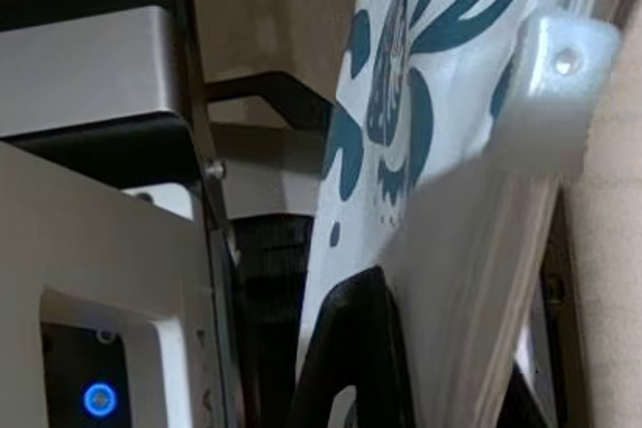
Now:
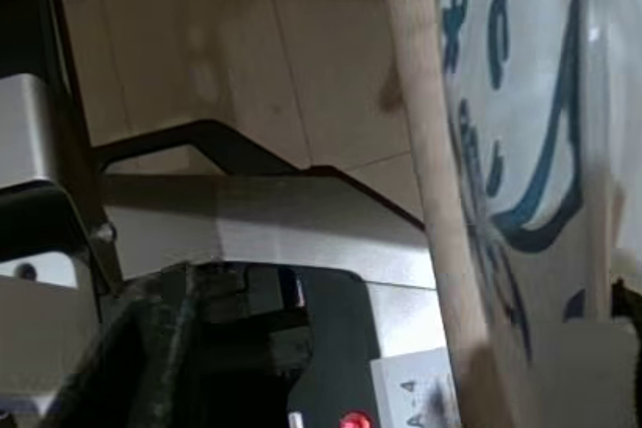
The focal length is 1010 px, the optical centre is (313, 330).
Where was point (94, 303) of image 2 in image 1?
[205, 238]
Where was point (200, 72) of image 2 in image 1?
[263, 25]
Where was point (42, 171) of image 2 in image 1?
[166, 103]
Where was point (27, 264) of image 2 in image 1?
[146, 193]
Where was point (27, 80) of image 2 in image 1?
[155, 12]
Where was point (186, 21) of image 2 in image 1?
out of view
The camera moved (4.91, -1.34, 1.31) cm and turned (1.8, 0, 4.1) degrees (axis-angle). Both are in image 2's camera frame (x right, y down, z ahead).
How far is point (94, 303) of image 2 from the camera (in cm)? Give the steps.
Same point in image 1: (205, 238)
Lens distortion: small
With the camera's turn undone = (205, 238) rotated by (-1.8, 0, -4.1) degrees = (200, 278)
Parallax in x = 200 − 94 = 106 px
Pixels from centre = 200 − 313 = -113 px
Depth = (focal length × move right − pixels from centre × move ahead) / parallax = (1010 × 4.91 − (-113) × 1.31) / 106 = (4959.1 − (-148.03)) / 106 = 5107.13 / 106 = 48.2 cm
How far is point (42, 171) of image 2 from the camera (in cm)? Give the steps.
Same point in image 1: (166, 103)
Lens distortion: small
With the camera's turn undone = (166, 103) rotated by (-1.8, 0, -4.1) degrees = (152, 147)
Parallax in x = 152 − 42 = 110 px
Pixels from centre = 152 − 313 = -161 px
Depth = (focal length × move right − pixels from centre × move ahead) / parallax = (1010 × 4.91 − (-161) × 1.31) / 110 = (4959.1 − (-210.91)) / 110 = 5170.01 / 110 = 47.0 cm
